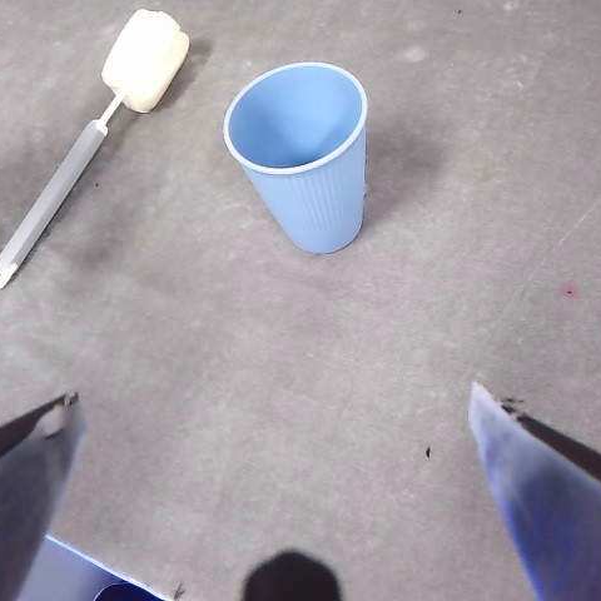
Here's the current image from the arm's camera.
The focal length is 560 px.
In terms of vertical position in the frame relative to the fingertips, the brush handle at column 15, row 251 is further up.
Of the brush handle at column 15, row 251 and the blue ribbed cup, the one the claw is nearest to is the blue ribbed cup.
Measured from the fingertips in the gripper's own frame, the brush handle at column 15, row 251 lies 21.2 cm to the left, 5.6 cm down and 32.0 cm forward.
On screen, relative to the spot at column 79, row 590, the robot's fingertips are higher.
